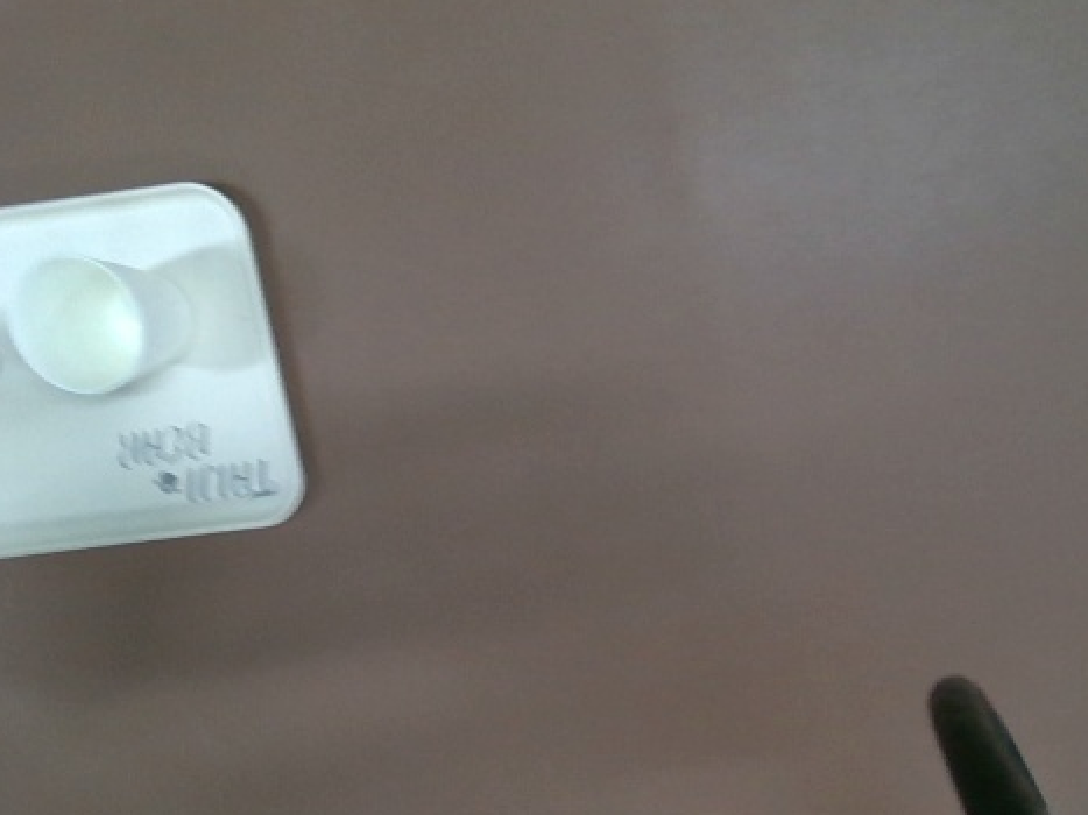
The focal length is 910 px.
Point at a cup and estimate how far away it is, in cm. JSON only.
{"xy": [94, 322], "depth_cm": 55.5}
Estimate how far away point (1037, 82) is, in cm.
52.7
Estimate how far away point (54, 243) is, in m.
0.57
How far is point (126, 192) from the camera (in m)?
0.56
